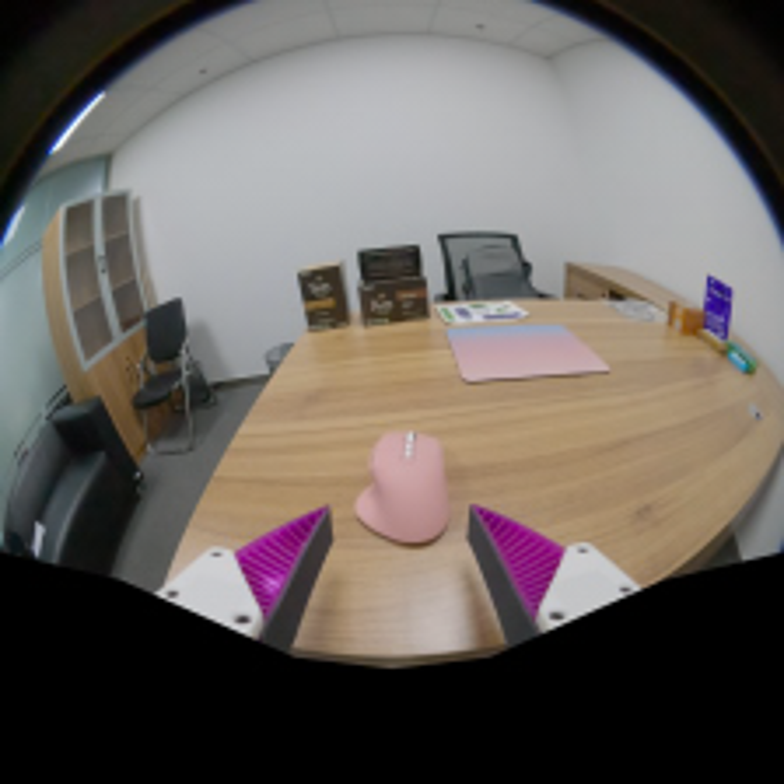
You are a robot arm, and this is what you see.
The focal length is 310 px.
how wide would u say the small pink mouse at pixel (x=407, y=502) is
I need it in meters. Maybe 0.061 meters.
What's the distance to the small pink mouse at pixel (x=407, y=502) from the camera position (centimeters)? That's 23.1 centimeters.
